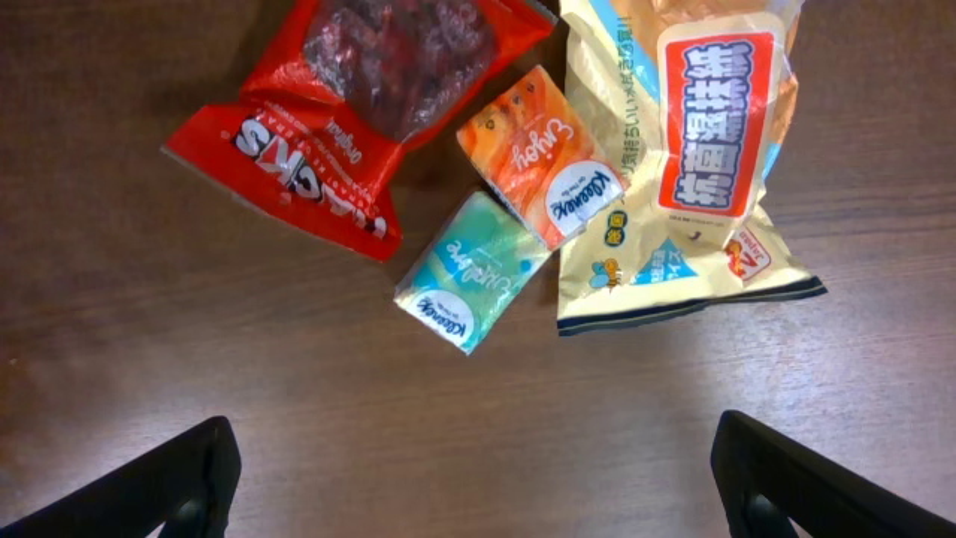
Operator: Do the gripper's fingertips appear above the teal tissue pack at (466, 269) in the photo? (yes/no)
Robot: no
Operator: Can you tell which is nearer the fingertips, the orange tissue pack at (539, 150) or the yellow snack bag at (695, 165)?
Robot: the orange tissue pack
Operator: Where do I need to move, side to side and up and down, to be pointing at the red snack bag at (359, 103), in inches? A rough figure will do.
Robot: left 2 inches, up 2 inches
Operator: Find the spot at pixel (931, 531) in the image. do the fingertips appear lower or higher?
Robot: higher
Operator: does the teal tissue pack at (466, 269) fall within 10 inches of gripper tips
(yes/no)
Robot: yes
